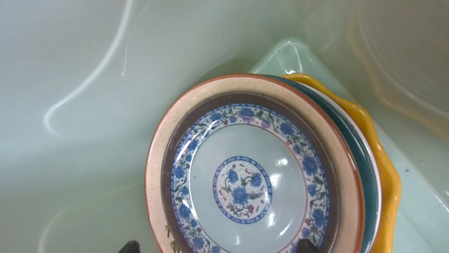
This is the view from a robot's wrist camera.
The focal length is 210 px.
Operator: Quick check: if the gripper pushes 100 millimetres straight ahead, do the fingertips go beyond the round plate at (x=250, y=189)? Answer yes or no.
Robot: Yes
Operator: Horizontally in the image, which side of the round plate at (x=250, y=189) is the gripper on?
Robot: Left
